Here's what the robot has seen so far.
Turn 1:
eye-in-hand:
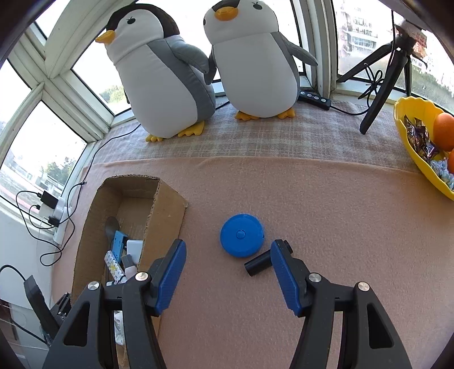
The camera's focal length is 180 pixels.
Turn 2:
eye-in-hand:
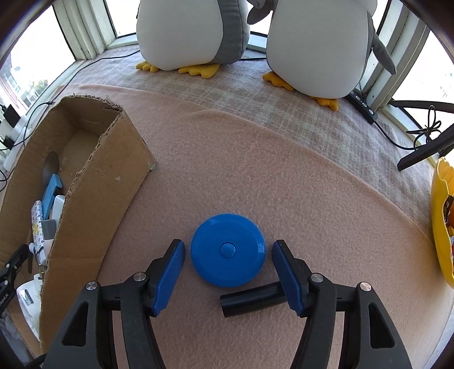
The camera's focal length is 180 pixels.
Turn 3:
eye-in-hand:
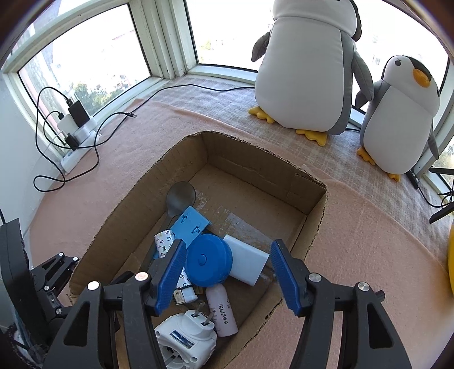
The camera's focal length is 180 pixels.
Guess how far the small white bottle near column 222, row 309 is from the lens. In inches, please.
5.4

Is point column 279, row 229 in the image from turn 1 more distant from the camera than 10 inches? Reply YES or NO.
NO

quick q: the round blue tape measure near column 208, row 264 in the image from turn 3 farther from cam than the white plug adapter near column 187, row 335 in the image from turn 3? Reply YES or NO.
YES

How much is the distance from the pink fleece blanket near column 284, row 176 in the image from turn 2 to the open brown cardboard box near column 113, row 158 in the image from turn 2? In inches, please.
5.1

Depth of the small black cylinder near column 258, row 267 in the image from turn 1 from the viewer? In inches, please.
6.7

